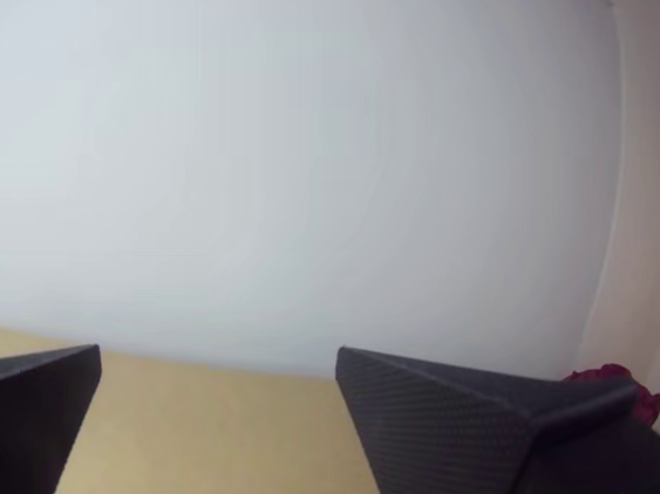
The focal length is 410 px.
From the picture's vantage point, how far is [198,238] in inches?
25.55

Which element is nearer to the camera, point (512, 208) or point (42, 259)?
point (42, 259)

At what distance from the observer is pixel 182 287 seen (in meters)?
0.651

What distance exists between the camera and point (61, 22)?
0.508 metres

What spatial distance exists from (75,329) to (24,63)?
19.47 inches

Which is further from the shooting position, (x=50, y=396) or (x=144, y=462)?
(x=144, y=462)

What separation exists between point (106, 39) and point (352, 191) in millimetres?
513

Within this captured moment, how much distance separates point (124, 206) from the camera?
1.963 ft

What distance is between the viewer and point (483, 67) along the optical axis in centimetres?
80.6

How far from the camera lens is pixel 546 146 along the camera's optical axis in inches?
35.67

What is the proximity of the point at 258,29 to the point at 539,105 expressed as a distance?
705 mm

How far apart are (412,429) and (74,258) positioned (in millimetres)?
668

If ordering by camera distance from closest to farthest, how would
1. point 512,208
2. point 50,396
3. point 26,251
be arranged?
point 50,396
point 26,251
point 512,208

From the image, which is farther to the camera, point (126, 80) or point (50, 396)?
point (126, 80)

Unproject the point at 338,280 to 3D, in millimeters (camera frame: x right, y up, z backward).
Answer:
(16, -61, -750)

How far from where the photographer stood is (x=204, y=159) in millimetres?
634

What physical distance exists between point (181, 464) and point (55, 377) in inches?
13.44

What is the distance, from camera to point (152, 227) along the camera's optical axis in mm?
620

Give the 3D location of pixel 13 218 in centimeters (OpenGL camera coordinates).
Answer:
(-52.7, 5.3, -52.9)

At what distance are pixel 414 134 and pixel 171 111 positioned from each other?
45.3 cm

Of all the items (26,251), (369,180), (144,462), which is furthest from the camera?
(369,180)

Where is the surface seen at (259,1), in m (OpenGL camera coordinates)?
(-0.098, 0.442, -0.626)

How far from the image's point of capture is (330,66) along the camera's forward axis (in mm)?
686
